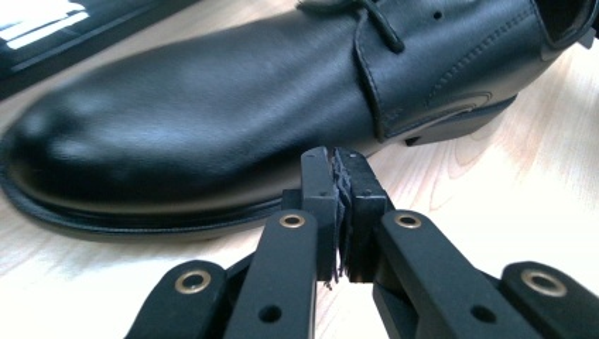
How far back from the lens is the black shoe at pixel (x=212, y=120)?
It's 111mm away.
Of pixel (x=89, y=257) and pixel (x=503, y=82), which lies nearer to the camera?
It's pixel (x=89, y=257).
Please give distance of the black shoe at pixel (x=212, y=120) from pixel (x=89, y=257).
It comes to 78mm.
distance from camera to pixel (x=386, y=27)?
The camera is 127mm from pixel (x=386, y=27).
